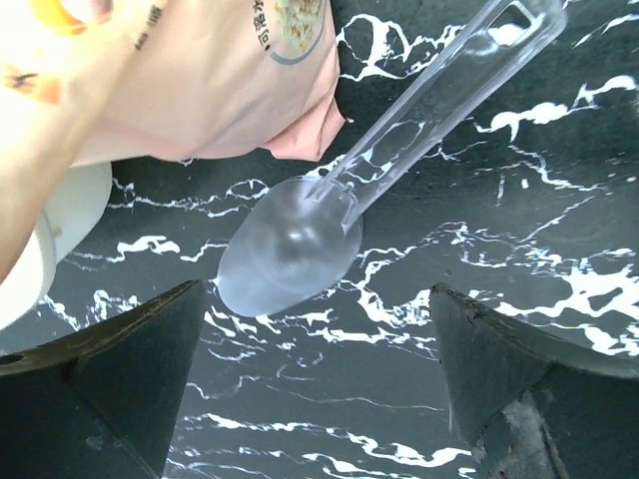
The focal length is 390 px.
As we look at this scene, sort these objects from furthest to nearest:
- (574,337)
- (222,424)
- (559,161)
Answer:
(222,424), (574,337), (559,161)

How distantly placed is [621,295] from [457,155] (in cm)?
11.0

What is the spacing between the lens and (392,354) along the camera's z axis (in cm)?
25.1

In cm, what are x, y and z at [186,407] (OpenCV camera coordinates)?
(-12.1, 14.8, 34.9)

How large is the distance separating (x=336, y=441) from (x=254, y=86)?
28.3 centimetres

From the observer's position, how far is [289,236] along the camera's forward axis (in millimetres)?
196

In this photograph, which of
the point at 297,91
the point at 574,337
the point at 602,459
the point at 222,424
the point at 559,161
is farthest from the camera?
the point at 222,424

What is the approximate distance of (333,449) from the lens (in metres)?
0.318

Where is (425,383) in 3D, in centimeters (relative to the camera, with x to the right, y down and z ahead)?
(6.9, 9.3, 25.5)

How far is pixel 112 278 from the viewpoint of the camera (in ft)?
0.956

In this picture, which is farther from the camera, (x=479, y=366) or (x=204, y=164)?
(x=204, y=164)

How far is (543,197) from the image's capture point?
180 millimetres

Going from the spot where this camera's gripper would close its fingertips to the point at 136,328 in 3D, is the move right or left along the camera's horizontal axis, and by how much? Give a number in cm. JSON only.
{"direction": "left", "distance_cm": 4.4}

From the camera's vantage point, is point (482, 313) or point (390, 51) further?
point (390, 51)

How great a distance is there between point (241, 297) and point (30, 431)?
18.9 cm

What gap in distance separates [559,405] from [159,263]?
0.254m

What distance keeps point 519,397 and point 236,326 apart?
22.3 centimetres

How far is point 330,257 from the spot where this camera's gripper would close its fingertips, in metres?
0.046

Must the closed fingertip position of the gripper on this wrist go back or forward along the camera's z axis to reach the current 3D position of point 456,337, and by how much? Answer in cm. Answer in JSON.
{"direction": "back", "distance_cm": 2.7}

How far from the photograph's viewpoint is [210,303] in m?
0.275

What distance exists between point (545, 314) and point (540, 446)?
155 millimetres

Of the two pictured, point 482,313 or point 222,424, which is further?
point 222,424

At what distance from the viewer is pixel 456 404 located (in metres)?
0.121

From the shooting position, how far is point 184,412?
1.157 feet

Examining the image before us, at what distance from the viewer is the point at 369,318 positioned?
9.53 inches

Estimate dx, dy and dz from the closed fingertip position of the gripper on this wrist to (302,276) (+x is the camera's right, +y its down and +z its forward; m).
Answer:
(-0.008, -0.002, 0.052)

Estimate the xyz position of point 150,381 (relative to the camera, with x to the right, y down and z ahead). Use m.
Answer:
(-0.046, 0.037, 0.103)
